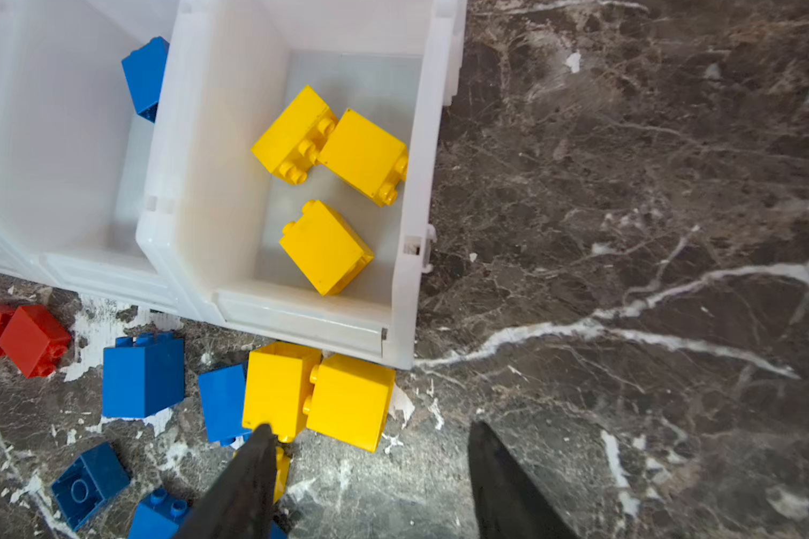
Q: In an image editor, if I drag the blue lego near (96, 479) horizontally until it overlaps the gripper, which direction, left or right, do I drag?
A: right
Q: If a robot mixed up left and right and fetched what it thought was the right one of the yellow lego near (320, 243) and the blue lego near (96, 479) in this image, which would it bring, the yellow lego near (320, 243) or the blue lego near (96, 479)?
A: the blue lego
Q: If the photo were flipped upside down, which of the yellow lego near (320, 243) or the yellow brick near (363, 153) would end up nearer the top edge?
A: the yellow lego
